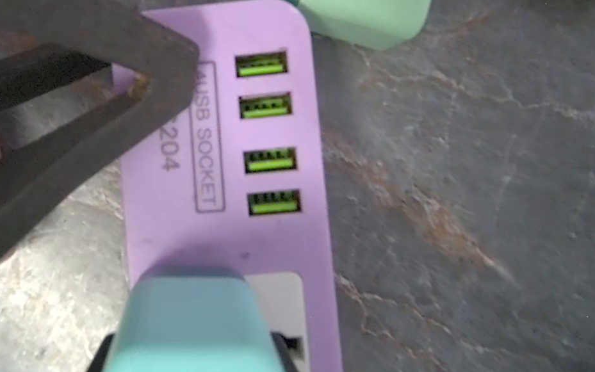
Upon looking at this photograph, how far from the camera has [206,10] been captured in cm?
10.1

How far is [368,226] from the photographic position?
5.70 inches

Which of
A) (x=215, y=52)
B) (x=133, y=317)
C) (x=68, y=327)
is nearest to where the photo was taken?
(x=133, y=317)

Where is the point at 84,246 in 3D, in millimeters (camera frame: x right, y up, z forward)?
(-66, -18, 127)

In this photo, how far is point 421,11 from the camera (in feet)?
0.379

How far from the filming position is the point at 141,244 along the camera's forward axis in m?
0.100

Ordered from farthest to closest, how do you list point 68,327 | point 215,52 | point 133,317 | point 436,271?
point 436,271 > point 68,327 > point 215,52 > point 133,317

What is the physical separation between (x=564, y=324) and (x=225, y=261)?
10.9 centimetres

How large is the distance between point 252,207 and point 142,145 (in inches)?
1.18

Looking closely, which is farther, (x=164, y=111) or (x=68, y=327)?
(x=68, y=327)

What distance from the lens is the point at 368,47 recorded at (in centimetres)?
13.1

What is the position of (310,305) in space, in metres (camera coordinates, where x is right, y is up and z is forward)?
(0.002, -0.025, 0.110)

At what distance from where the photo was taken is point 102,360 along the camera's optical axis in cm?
8.3

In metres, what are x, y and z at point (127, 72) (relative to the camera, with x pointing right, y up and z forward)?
(-0.041, 0.026, 0.097)

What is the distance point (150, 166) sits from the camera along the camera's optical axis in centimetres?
10.0

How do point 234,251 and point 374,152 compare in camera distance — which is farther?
point 374,152

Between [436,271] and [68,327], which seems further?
[436,271]

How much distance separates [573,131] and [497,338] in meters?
0.062

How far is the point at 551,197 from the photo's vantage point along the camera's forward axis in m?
0.155

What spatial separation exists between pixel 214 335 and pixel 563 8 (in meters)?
0.142

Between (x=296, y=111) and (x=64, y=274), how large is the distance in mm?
86

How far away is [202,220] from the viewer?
0.340 feet
